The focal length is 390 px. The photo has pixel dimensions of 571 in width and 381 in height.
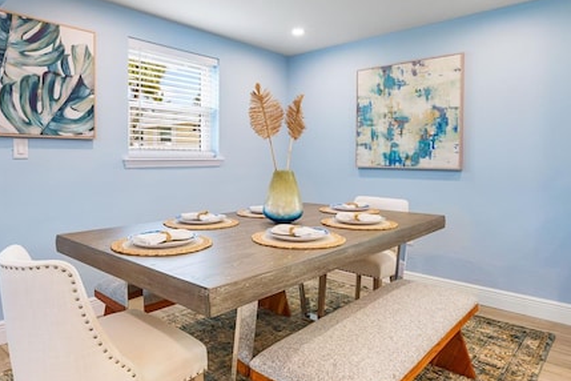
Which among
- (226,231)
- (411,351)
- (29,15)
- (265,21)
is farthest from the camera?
(265,21)

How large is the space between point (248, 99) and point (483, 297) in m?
2.73

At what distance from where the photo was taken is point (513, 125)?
3068 mm

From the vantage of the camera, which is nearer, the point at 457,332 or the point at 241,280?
the point at 241,280

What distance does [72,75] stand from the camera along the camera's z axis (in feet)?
8.35

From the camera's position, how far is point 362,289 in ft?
11.3

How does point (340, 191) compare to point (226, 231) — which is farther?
point (340, 191)

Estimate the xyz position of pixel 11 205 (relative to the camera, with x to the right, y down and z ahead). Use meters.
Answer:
(-1.74, 0.09, 2.36)

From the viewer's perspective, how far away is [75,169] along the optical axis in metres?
2.64

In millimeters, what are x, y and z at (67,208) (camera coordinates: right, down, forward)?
(-1520, 121, 2614)

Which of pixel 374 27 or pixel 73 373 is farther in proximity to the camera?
pixel 374 27

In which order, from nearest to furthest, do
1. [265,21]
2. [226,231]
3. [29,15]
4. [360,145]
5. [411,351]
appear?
1. [411,351]
2. [226,231]
3. [29,15]
4. [265,21]
5. [360,145]

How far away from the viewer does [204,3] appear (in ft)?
9.16

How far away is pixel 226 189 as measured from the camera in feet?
12.3

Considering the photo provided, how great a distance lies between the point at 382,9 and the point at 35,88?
259cm

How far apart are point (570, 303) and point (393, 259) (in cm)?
138

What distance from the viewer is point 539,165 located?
2972 millimetres

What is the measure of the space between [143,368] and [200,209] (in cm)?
232

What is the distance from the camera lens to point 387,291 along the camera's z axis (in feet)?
6.70

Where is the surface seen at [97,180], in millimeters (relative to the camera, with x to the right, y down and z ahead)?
(-1383, -77, 2767)

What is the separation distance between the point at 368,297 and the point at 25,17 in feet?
8.62

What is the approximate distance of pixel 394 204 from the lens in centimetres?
284

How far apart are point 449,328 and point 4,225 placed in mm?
2546
